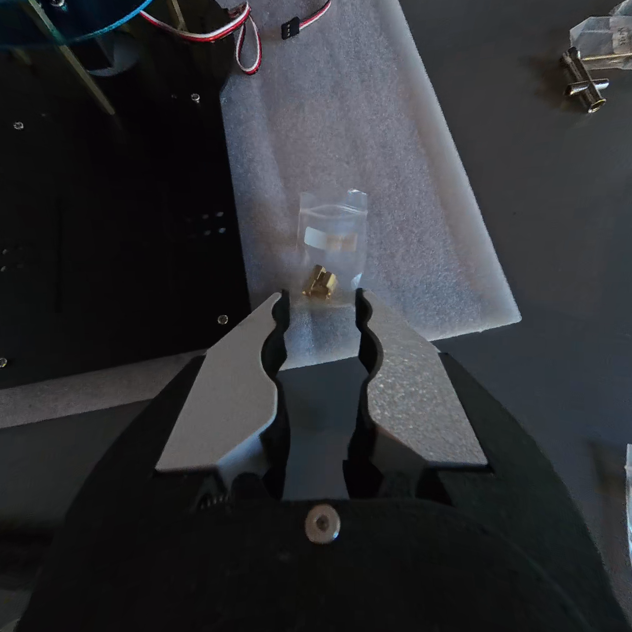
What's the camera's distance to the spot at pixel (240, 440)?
68 mm.
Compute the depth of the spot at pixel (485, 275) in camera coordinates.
158 mm.
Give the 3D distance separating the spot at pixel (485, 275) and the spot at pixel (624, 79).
186 mm.
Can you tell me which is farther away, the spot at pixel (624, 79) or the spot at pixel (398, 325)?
The spot at pixel (624, 79).
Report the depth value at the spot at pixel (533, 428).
139 mm.
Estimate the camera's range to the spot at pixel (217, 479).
63 mm.
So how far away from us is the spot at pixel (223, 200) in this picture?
167 mm.
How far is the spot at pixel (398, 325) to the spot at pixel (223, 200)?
122 mm.
